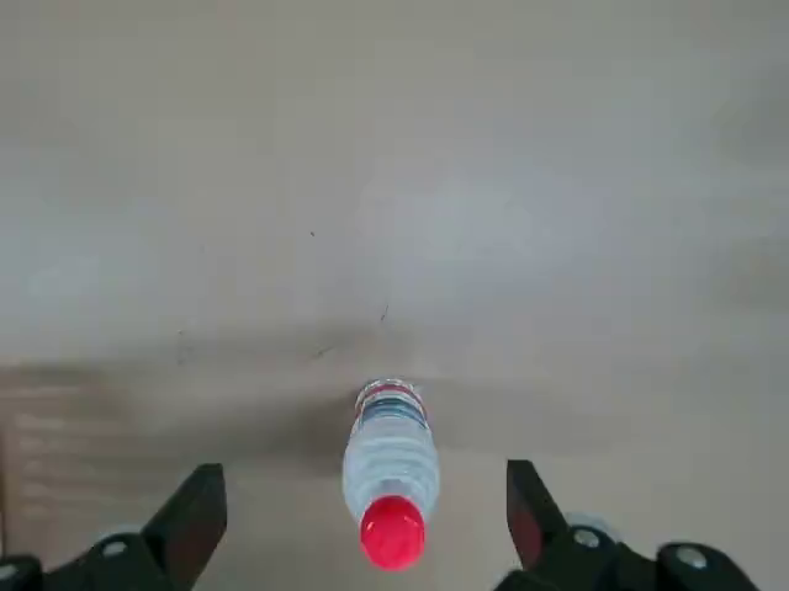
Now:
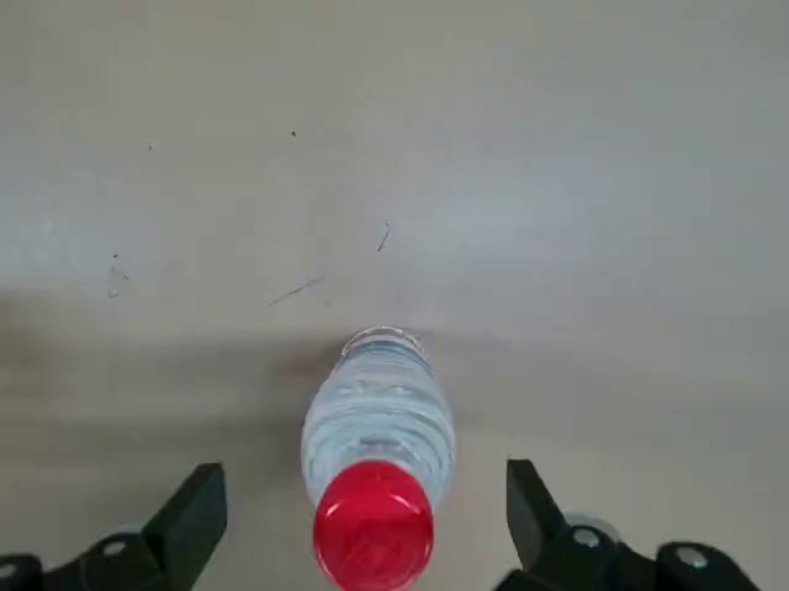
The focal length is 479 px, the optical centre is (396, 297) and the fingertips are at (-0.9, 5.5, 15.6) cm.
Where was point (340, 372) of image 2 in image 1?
[364, 431]
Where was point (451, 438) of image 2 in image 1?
[439, 473]
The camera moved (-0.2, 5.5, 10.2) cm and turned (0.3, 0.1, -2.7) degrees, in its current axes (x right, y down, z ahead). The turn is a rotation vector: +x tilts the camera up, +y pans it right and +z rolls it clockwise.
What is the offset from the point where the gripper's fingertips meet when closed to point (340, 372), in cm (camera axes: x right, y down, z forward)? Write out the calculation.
In image 1: (364, 431)
Lens distortion: small
With the camera's turn undone = (364, 431) rotated by (-0.3, -0.1, 2.7) degrees = (357, 432)
Disparity in y = 432 - 372 = 60 px
Pixels from centre = 432 - 297 = 135 px
Depth = (focal length * move down - pixels from centre * move ahead) / disparity = (479 * 5.5 - 135 * 10.2) / 60 = (2634.5 - 1377) / 60 = 1257.5 / 60 = 21.0 cm
Right of the camera = (x - centre x) * depth / focal length = (340 - 396) * 21.0 / 479 = -2.5 cm
Down from the camera = (y - centre y) * depth / focal length = (372 - 297) * 21.0 / 479 = 3.3 cm
From the fingertips = (right, down, depth) - fingertips = (-2.5, 3.3, 21.0) - (-0.9, 5.5, 15.6) = (-1.6, -2.2, 5.4) cm
Would the fingertips close on that exact spot? no
